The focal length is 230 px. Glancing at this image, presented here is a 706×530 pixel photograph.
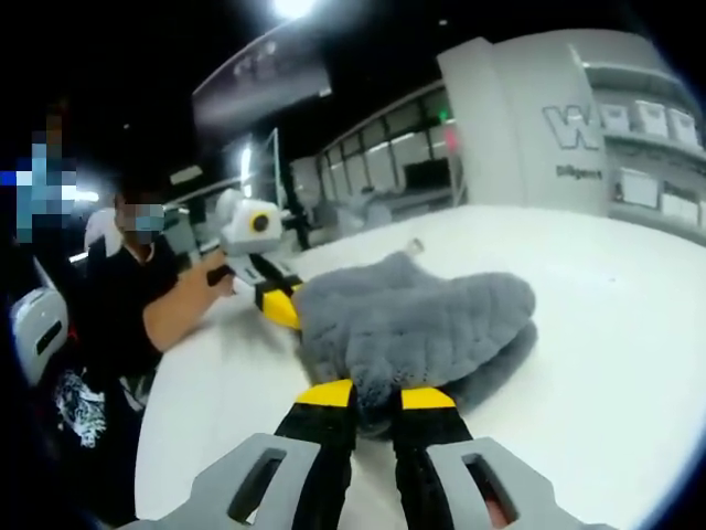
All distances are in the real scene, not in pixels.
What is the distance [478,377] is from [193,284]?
0.385 meters

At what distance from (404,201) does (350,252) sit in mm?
1798

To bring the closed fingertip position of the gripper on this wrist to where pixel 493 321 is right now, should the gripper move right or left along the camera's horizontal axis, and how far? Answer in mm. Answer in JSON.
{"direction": "right", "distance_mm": 62}

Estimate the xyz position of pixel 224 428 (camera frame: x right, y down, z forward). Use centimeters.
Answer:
(-12.2, 13.1, 14.1)

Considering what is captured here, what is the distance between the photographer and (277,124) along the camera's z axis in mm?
544

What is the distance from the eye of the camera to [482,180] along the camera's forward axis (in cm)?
220.4

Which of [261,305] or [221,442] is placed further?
[261,305]

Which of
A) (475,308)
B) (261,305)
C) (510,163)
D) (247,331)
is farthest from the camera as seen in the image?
(510,163)

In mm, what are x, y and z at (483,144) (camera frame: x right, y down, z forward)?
(1248, -1412, 1995)

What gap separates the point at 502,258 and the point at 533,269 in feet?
0.230

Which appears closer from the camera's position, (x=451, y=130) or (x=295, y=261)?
(x=295, y=261)

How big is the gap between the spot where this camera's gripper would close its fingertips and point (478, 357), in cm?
5.2

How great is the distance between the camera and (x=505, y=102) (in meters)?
1.562

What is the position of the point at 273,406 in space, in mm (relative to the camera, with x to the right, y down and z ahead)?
(-81, 112, 167)

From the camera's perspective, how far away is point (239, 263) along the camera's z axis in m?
0.251

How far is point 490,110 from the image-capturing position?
1.739 m

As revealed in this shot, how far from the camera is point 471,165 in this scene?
87.54 inches

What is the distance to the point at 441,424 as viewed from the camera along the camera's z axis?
0.224ft

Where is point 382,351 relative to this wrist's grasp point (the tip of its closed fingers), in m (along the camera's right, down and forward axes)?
(-0.004, -0.019, -0.020)

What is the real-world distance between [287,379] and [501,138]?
104.18 inches

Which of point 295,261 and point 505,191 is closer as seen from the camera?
point 295,261

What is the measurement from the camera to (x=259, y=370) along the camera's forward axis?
8.49 inches

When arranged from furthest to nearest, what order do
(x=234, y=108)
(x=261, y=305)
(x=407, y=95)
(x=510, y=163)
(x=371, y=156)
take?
1. (x=371, y=156)
2. (x=407, y=95)
3. (x=510, y=163)
4. (x=234, y=108)
5. (x=261, y=305)

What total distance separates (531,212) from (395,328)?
83.4 centimetres

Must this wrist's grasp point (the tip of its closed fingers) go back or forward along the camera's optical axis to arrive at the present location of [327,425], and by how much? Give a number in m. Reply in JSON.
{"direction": "back", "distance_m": 0.065}

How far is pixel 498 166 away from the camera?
198.6 cm

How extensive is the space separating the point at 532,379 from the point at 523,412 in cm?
3.3
